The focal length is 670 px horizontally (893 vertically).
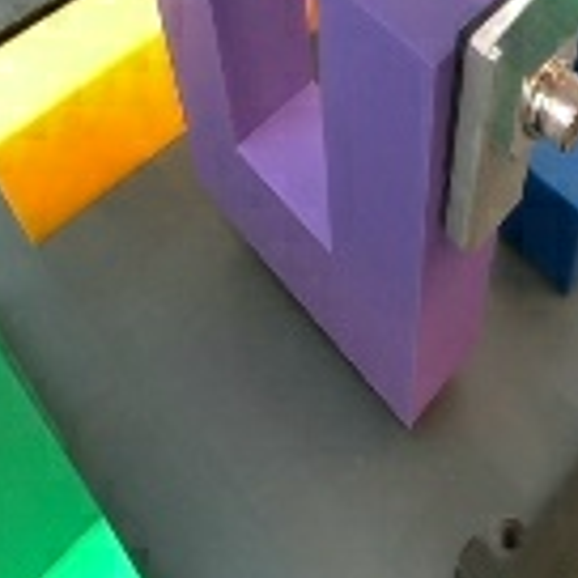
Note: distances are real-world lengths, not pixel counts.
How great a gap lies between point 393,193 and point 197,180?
12.3 cm

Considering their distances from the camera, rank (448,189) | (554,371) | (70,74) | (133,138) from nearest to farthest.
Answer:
(448,189) → (554,371) → (70,74) → (133,138)

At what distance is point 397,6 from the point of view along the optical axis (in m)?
0.129

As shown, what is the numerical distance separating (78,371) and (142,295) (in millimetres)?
28

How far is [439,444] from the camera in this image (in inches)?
7.60

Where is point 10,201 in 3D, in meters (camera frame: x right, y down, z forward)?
(-0.097, -0.023, 0.247)

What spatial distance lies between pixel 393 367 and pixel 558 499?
0.174 ft

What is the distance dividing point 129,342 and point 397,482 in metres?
0.096

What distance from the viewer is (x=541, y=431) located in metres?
0.190

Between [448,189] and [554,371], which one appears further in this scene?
[554,371]

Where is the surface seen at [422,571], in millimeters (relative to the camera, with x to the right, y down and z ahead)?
(36, 57, 176)

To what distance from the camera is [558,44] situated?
0.116 metres

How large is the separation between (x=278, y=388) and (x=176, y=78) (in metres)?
0.085

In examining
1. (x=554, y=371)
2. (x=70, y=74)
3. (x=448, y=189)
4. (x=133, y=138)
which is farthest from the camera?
(x=133, y=138)

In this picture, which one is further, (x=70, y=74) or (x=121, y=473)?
(x=70, y=74)

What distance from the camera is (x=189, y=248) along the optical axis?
0.245 meters

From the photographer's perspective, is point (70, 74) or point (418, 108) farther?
point (70, 74)

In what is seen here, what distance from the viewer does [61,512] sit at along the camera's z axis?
0.458ft

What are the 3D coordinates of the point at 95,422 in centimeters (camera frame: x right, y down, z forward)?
(-5.9, 3.1, 21.5)

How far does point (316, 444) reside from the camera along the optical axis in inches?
7.85

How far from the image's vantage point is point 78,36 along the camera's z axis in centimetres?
25.1

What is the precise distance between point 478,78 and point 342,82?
0.036 meters

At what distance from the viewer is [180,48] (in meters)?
0.215
